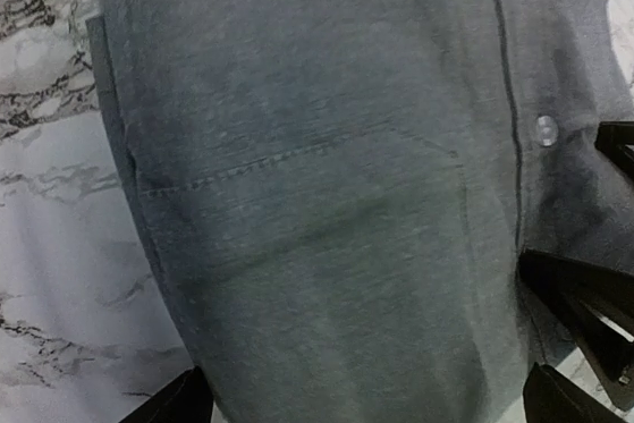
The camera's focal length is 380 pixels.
Would the button at (547, 129) survive a crop that discards everything to the right of the gripper?

no

If this photo were flipped top to bottom, which half would the button at (547, 129) appear in, left or right?

right

